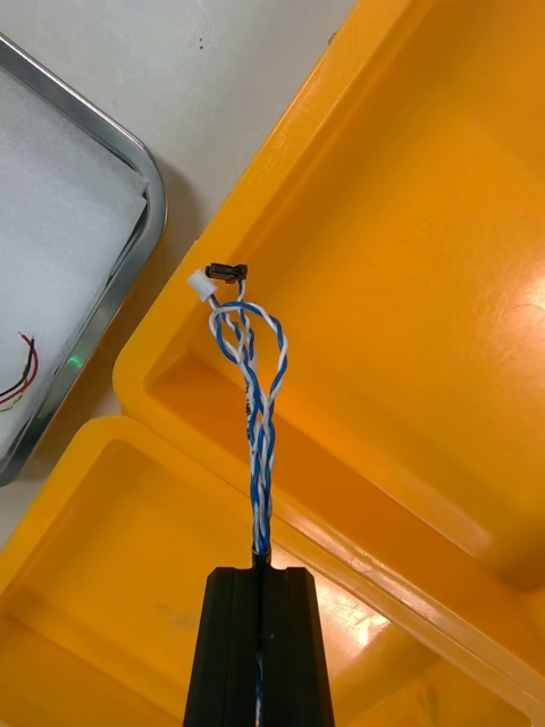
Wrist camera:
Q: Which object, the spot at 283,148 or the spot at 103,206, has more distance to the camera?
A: spot at 103,206
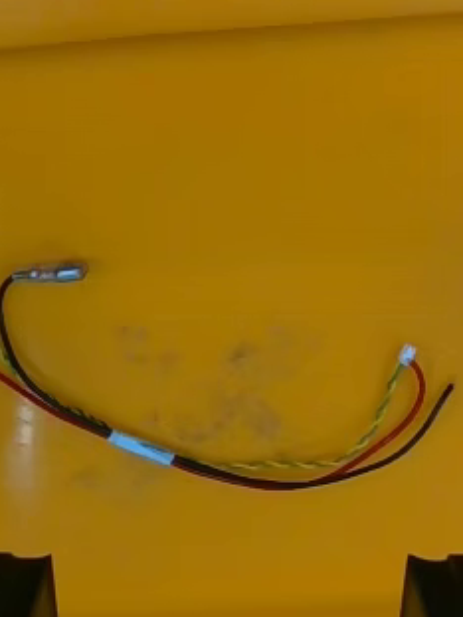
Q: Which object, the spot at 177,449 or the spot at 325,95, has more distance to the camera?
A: spot at 177,449
